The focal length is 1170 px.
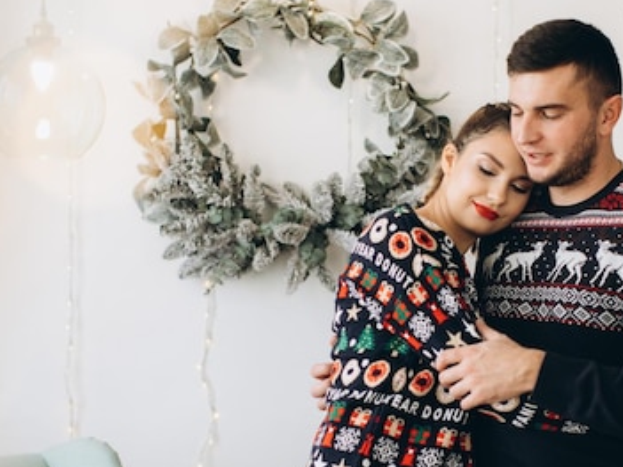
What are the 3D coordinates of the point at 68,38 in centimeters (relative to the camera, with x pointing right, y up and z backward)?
(-60, 48, -298)

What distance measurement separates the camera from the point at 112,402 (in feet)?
9.63

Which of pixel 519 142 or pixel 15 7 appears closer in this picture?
pixel 519 142

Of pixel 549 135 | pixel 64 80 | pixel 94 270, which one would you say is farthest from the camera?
pixel 94 270

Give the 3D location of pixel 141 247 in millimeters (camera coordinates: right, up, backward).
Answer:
(-421, -36, -2941)

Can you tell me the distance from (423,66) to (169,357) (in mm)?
950

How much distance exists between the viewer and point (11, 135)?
247 cm

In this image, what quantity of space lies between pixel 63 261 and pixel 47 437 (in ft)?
1.44

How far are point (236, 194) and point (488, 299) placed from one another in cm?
114

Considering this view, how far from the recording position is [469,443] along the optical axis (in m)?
1.65

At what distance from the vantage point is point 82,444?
2.53m

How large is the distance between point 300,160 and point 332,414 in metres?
1.32

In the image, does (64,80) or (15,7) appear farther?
(15,7)

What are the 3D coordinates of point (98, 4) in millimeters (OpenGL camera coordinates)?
(-526, 568, -2979)

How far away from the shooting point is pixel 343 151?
2851mm

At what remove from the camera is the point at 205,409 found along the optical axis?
114 inches

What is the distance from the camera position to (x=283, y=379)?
2.88 m

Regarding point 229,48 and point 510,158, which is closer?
point 510,158

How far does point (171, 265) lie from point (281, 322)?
31 centimetres

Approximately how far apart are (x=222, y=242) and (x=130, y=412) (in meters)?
0.50

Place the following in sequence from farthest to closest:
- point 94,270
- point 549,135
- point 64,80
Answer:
point 94,270
point 64,80
point 549,135

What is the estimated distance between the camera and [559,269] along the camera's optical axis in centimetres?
167

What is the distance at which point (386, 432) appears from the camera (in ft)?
5.18
